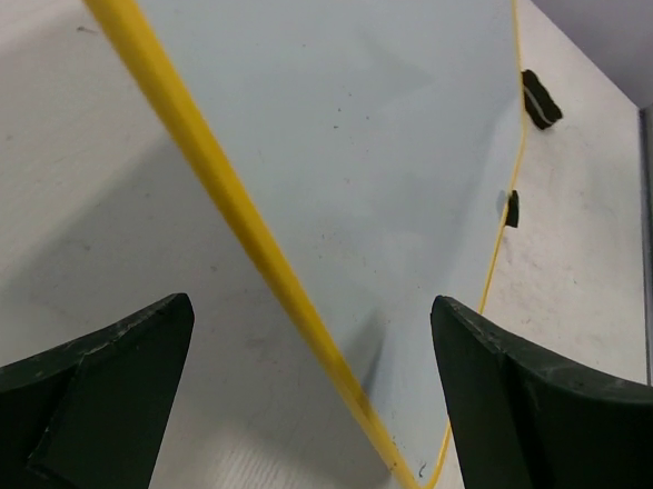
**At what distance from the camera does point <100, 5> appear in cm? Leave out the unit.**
7.7

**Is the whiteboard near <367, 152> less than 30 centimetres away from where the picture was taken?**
yep

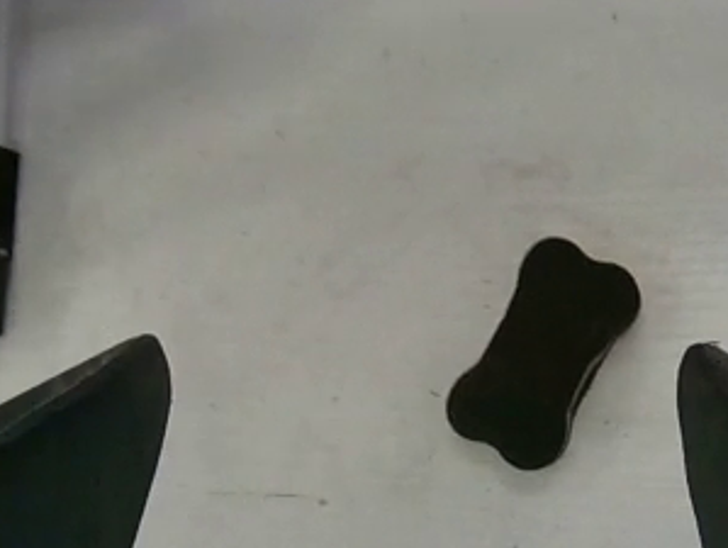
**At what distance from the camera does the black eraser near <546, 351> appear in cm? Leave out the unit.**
30.0

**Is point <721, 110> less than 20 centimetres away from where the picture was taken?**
nope

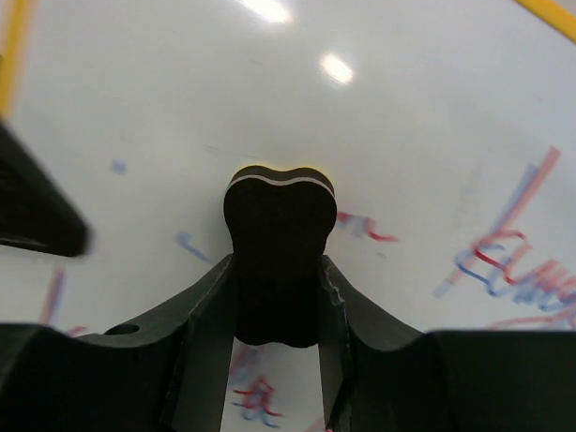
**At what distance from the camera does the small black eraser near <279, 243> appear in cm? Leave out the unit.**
13.1

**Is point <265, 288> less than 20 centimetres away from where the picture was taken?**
yep

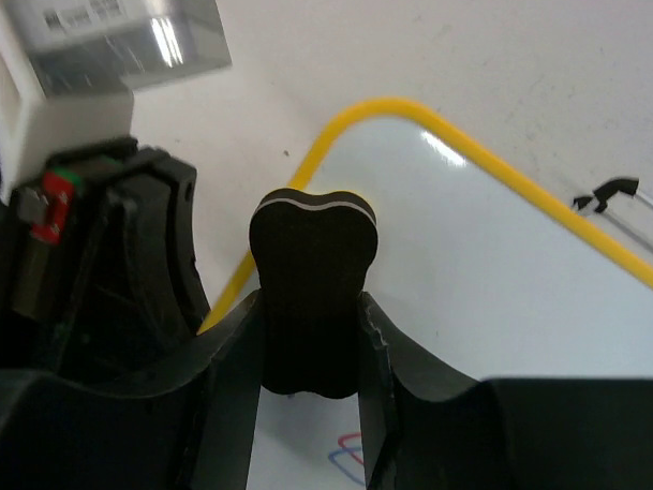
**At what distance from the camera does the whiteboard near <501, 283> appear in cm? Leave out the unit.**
16.2

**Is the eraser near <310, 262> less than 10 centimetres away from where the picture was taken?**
nope

